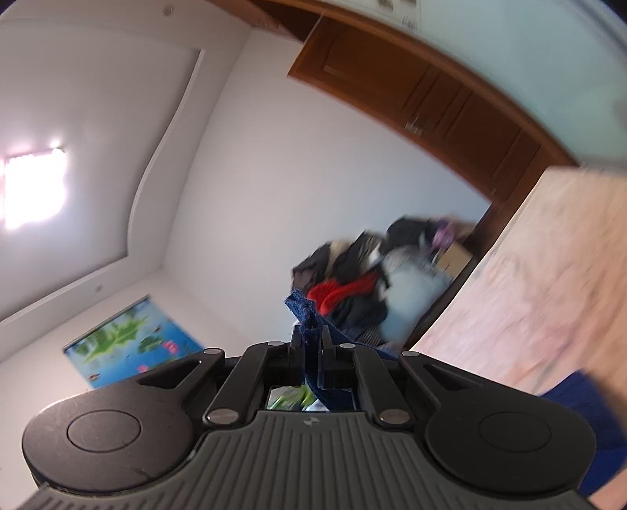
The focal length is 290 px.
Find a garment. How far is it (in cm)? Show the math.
Position in the image: (310, 271)
Opposite edges: (292, 287), (329, 256)
Size in pixels = √((329 − 292)² + (287 − 256)²) = 48 px
Physical size ≈ 36.3 cm
Distance = focal length × physical size ÷ size in pixels = 290 × 36.3 ÷ 48 = 219.3 cm
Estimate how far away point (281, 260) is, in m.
2.717
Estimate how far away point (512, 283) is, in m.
0.389
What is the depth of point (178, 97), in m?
2.105
